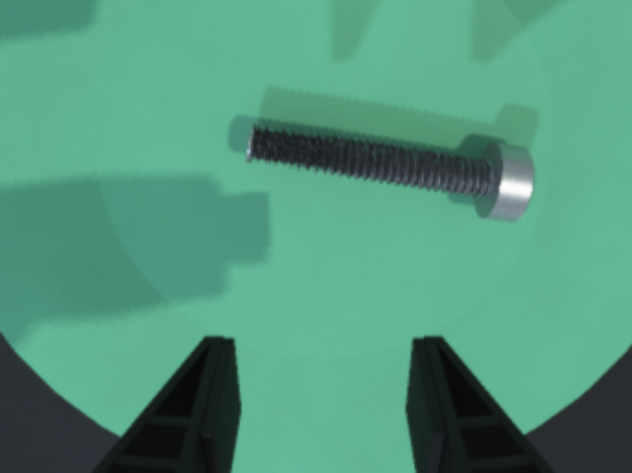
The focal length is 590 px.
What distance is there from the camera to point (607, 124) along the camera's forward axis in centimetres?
16.6

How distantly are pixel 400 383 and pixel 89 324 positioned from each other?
11.2cm

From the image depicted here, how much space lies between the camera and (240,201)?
0.181m

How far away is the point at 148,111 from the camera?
16.8cm

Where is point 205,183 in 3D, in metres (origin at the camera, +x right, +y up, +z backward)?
(-0.034, 0.016, -0.179)

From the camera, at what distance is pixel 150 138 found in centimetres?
17.2

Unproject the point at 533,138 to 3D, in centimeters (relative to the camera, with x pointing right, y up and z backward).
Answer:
(6.7, 3.0, -17.3)

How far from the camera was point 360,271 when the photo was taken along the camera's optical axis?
0.632ft

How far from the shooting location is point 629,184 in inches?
6.75

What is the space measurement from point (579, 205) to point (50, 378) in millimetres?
190

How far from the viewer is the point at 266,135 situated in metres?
0.158

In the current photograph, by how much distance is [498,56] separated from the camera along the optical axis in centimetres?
16.2
